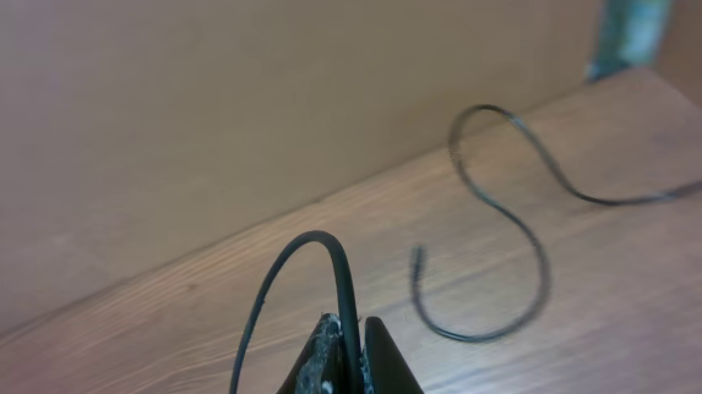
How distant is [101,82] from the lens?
0.345 m

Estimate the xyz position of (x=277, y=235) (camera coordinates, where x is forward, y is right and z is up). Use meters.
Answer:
(0.517, -0.094, -0.050)

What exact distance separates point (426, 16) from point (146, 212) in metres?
0.378

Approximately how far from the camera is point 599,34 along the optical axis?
0.430 m

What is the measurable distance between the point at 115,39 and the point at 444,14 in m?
0.286

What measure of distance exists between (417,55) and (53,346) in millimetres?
594

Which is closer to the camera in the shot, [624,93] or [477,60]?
[477,60]

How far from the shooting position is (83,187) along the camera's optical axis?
0.425 meters

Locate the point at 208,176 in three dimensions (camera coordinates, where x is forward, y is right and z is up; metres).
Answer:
(0.453, -0.160, 0.023)

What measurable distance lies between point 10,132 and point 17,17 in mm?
117

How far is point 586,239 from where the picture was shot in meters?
0.386

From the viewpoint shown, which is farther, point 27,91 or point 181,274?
point 181,274

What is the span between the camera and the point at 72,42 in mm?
316

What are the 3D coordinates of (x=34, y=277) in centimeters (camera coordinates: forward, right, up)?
(50.9, -39.9, -10.1)

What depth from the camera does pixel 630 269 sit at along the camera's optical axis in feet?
1.174

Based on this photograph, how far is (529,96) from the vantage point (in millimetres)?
475

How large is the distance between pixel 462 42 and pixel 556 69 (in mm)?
140

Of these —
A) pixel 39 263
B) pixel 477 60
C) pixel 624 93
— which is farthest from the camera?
pixel 39 263

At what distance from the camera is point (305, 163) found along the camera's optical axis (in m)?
0.473

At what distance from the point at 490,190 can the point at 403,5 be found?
223 millimetres

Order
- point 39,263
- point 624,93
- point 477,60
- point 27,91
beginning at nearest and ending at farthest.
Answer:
point 27,91, point 477,60, point 624,93, point 39,263

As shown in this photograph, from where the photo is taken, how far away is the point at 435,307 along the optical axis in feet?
1.307

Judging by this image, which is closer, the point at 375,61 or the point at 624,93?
the point at 375,61
